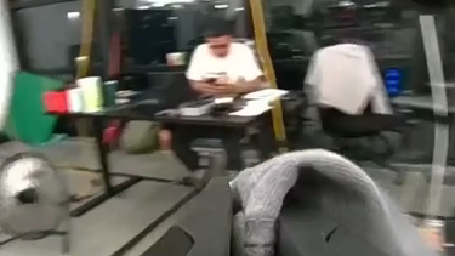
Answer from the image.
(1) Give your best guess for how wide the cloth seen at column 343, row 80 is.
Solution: 2 ft
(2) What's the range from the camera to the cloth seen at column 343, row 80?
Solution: Close to 11 ft.
